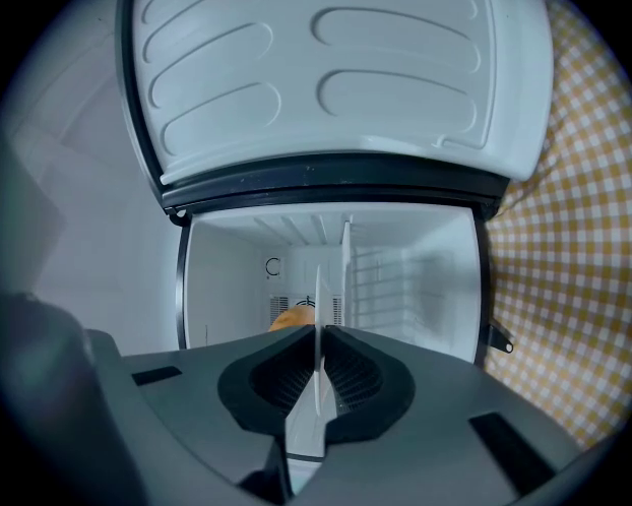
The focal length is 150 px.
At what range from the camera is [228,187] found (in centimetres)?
13.9

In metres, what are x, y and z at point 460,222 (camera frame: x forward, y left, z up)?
(0.169, -0.209, 0.045)

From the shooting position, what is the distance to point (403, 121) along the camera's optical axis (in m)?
0.093

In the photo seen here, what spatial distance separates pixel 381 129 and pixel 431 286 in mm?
284

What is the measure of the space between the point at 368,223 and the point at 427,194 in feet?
0.300

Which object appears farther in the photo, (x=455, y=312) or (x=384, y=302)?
(x=384, y=302)

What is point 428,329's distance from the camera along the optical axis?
24.6 cm

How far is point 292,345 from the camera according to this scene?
0.080 meters

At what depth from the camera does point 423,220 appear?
0.639ft

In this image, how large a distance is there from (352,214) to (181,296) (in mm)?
281

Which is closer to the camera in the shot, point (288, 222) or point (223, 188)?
point (223, 188)

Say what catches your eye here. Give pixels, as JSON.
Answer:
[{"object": "door", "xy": [339, 78]}]

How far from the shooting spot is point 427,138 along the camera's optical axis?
3.76 inches

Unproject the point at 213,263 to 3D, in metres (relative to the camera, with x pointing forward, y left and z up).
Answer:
(0.242, 0.179, -0.019)

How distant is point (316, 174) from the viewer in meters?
0.127

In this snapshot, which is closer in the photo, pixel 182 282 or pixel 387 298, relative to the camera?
pixel 182 282

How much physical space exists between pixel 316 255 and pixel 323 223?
0.566 feet

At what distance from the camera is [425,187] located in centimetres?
12.6
